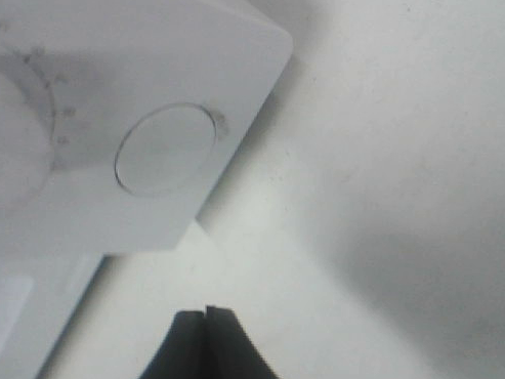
Measure the width of the round button from the image. Answer in centimeters. Reply in plain English.
Answer:
The true width of the round button is 3.5 centimetres.
Can you tell how far the round button is from the camera (centimeters)? Reply in plain English.
Answer:
Relative to the camera, the round button sits at a depth of 15.5 centimetres.
